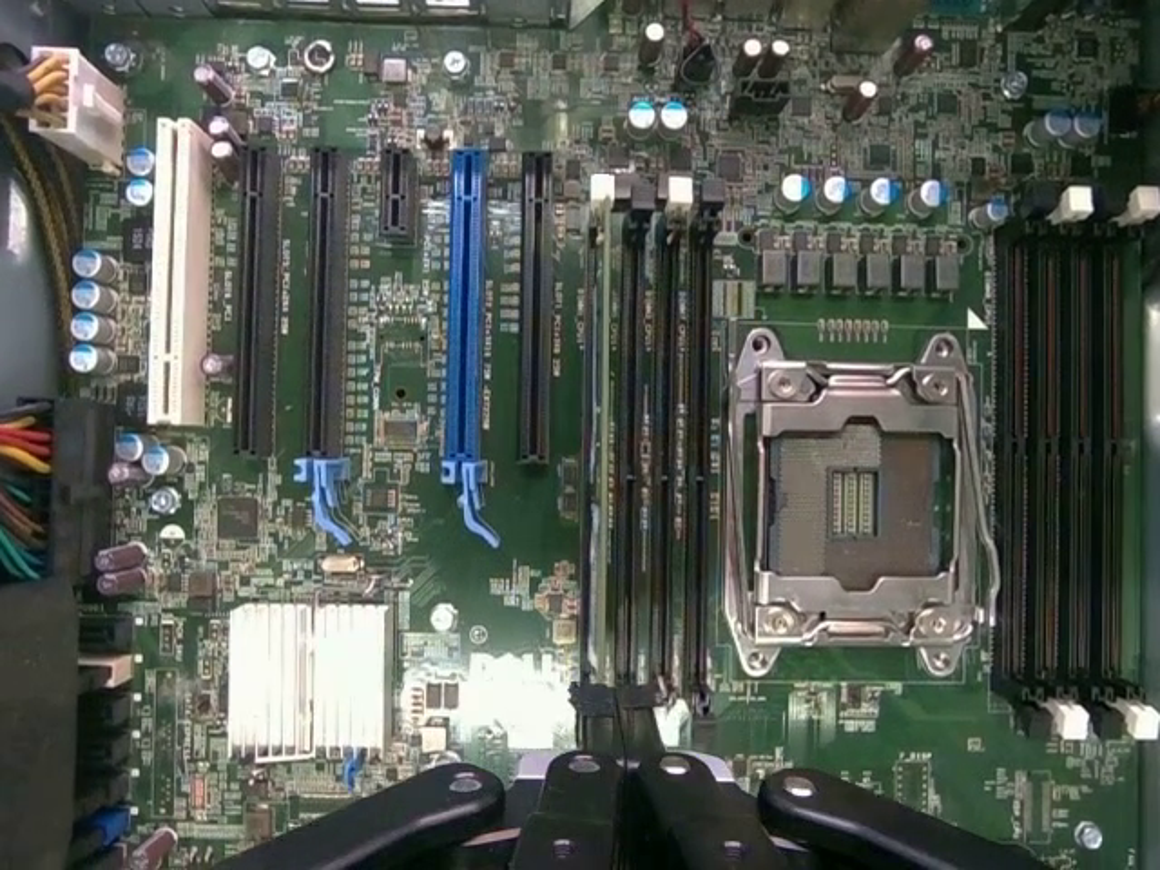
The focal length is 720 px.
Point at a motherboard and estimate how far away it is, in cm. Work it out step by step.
Position in the image: (682, 352)
Edge pixels: (120, 434), (1139, 434)
Size in the image = 1139 - 120 = 1019 px
Physical size ~ 30.8 cm
Distance from the camera = focal length * physical size / size in the image = 720 * 30.8 / 1019 = 21.8 cm
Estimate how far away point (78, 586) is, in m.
0.205
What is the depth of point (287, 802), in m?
0.211
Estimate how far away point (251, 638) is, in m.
0.202
